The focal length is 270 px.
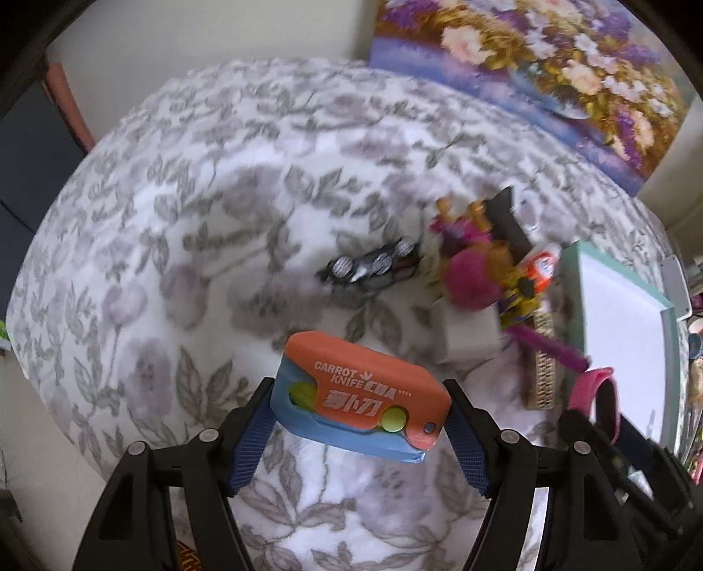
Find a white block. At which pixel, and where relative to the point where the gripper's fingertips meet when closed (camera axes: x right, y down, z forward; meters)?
(470,338), offset (0.074, -0.015, 0.033)

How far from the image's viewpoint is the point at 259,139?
0.25m

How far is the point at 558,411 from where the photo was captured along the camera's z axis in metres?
0.17

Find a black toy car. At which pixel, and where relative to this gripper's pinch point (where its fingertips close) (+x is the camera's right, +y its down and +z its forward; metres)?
(373,268), offset (0.012, -0.061, 0.042)

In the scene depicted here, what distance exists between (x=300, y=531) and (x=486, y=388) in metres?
0.17

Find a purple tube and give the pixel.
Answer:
(553, 349)

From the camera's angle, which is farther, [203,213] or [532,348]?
[203,213]

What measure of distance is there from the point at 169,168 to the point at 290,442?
321mm

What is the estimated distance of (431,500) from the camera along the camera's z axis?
0.15m

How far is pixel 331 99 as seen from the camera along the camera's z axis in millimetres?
282

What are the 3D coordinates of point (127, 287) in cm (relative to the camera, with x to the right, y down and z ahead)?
(-21.5, -2.1, 18.6)

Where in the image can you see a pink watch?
(602, 400)

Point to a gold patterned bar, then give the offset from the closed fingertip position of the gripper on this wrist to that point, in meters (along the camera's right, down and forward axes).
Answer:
(545,378), offset (0.147, 0.019, 0.037)

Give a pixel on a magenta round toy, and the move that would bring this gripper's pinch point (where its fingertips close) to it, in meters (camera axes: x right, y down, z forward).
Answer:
(470, 281), offset (0.065, -0.050, 0.012)

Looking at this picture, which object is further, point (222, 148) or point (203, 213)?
point (222, 148)

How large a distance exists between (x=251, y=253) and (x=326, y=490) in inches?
7.28

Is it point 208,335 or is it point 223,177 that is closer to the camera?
point 208,335

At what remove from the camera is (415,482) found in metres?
0.15

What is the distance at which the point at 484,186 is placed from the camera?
24.1 centimetres

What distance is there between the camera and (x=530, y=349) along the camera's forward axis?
181mm

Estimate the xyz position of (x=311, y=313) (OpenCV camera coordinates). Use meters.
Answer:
(-0.032, 0.003, 0.190)

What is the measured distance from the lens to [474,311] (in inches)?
6.62

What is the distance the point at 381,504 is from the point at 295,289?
166mm
